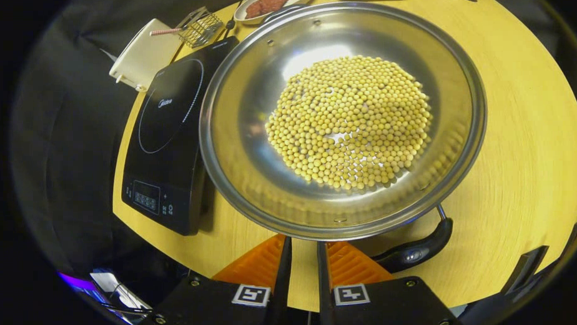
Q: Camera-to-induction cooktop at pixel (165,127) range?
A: About 11.4 inches.
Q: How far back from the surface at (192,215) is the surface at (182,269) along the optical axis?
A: About 19.8 inches.
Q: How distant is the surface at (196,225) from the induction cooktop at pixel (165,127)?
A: About 7.4 inches.
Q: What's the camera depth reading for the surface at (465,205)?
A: About 5.7 inches.
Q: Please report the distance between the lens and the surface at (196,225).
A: About 9.2 inches.
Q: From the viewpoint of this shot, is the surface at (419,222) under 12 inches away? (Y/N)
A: Y.
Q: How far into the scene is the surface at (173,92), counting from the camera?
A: About 12.0 inches.
